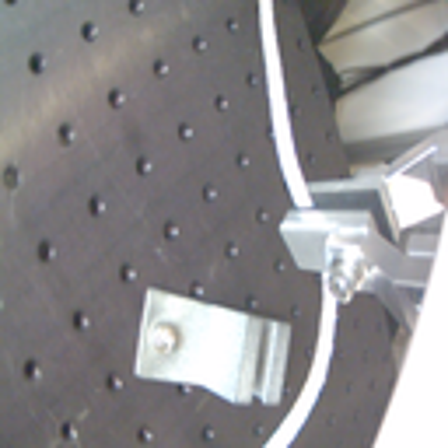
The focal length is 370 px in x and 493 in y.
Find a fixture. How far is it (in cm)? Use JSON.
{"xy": [215, 348], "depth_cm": 16.4}
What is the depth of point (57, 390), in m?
0.129
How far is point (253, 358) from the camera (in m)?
0.152
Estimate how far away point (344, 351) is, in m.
0.240
